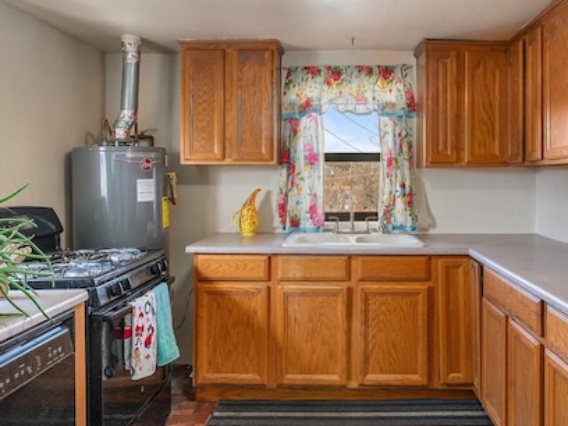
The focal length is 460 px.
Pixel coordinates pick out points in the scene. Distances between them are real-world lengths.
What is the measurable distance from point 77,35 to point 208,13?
3.28ft

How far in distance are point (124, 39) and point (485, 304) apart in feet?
8.49

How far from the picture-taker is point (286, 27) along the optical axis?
2.58 metres

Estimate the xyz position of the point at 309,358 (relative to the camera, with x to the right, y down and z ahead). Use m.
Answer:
(0.16, 0.84, 2.70)

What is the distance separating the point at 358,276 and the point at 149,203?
1289mm

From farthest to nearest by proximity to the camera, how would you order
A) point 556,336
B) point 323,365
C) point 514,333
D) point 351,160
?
point 351,160, point 323,365, point 514,333, point 556,336

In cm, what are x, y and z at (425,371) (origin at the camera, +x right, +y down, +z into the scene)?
(82, 91, 262)

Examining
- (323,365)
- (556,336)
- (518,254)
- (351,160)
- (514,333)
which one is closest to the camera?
(556,336)

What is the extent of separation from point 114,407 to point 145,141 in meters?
1.73

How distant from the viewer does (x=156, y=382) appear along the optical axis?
2.45 meters

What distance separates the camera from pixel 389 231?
3067 mm

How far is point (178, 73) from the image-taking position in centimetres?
325

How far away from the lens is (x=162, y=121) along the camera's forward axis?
3.27 m

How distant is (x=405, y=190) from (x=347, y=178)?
0.42 m

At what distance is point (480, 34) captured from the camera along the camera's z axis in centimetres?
257

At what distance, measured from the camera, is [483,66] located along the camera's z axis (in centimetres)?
270

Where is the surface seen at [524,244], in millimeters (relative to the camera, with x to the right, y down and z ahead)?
(1426, 185, 2582)

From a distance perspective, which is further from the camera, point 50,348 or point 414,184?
point 414,184

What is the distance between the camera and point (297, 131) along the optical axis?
315 cm

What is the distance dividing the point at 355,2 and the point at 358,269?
57.0 inches

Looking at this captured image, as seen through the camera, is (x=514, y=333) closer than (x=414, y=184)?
Yes

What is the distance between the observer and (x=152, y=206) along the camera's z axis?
278 cm

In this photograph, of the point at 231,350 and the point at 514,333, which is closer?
the point at 514,333
